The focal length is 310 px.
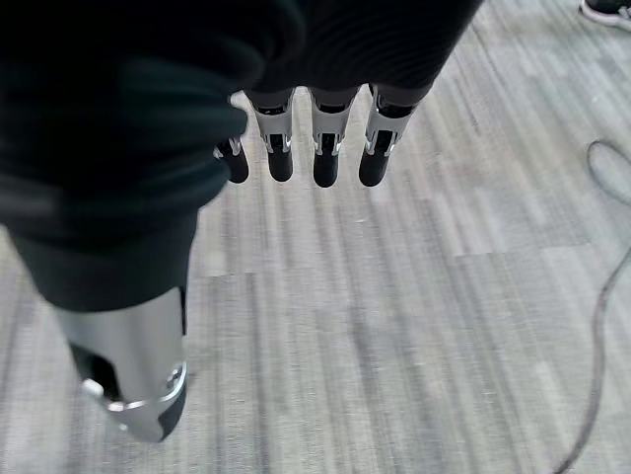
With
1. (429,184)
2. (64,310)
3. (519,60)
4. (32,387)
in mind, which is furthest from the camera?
(519,60)

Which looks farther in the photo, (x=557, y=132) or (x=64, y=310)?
(x=557, y=132)

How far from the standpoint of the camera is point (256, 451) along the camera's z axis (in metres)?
0.468

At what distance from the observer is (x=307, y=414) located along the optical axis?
0.491m

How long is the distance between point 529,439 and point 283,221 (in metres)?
0.549

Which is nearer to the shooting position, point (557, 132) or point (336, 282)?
point (336, 282)

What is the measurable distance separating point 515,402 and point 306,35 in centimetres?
64.2

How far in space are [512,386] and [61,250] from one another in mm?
654

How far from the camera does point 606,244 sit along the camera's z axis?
630 mm

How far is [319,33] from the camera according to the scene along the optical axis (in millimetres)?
65

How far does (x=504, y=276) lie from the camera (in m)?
0.595

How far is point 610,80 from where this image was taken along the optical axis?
812mm

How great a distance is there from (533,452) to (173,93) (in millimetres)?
671

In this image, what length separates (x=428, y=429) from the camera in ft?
1.620

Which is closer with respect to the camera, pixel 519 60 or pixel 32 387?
pixel 32 387

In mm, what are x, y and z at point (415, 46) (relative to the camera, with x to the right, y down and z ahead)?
(26, -46, 70)

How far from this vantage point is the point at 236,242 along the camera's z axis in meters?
0.591

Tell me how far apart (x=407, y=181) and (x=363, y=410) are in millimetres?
456

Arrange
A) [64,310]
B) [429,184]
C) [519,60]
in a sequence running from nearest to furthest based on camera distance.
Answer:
[64,310], [429,184], [519,60]

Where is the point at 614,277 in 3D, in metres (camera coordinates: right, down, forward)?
(0.619, 0.049, 0.603)

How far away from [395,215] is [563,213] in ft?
1.176

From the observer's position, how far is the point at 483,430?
495mm

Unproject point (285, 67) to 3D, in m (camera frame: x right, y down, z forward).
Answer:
(-0.003, -0.044, 0.074)
